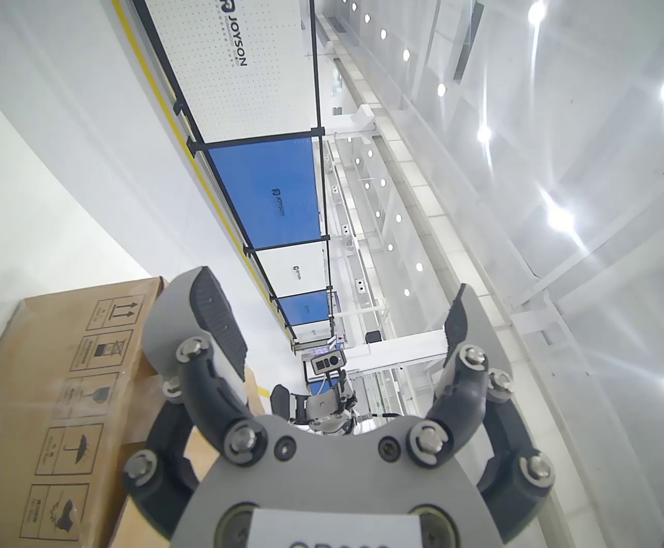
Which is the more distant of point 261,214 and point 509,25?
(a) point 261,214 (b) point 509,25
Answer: (b) point 509,25
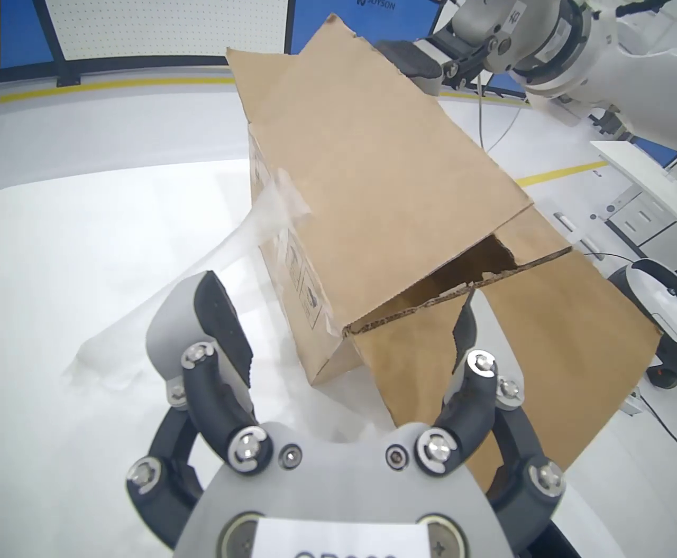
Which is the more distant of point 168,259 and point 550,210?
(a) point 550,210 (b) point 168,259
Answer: (a) point 550,210
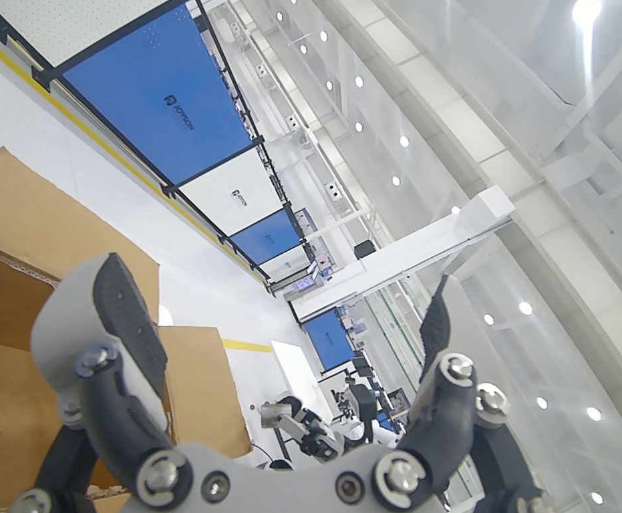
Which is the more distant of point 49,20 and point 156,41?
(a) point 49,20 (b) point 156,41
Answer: (b) point 156,41
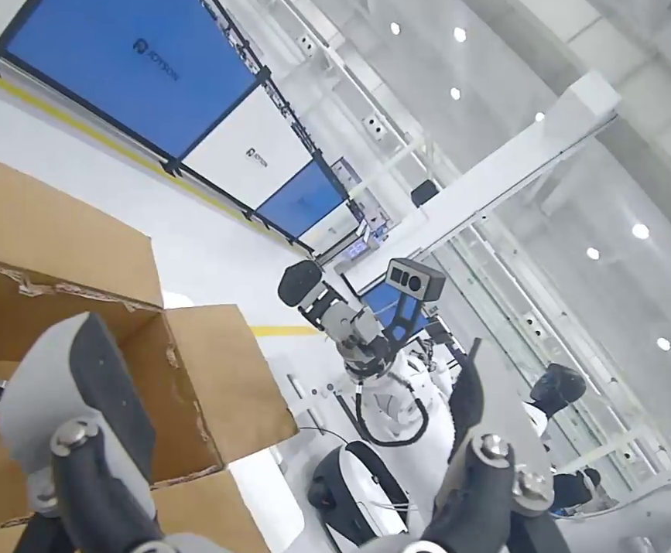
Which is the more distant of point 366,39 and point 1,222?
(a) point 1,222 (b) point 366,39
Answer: (b) point 366,39
